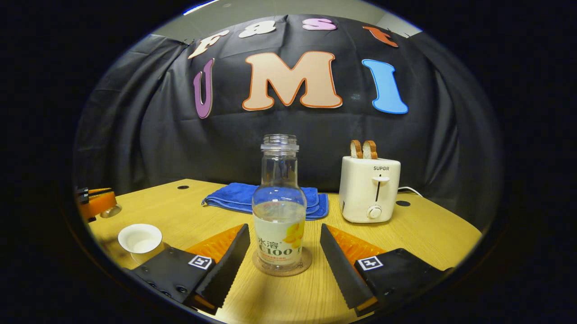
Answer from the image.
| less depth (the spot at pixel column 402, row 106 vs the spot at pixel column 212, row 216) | The spot at pixel column 212, row 216. |
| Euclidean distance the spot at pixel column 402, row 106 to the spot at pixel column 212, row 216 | 76.0 centimeters. |
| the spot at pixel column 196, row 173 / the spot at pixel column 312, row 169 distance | 57.8 centimeters. |
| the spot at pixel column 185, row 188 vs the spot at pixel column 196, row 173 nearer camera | The spot at pixel column 185, row 188. |
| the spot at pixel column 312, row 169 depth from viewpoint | 50.7 centimeters. |
